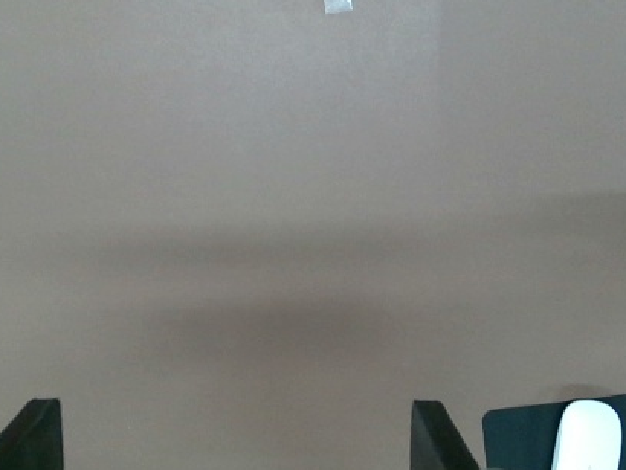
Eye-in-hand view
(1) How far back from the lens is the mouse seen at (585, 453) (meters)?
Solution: Roughly 0.590 meters.
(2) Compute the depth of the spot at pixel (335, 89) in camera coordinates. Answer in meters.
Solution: Roughly 0.527 meters.
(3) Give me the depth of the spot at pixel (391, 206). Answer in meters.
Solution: Roughly 0.553 meters.
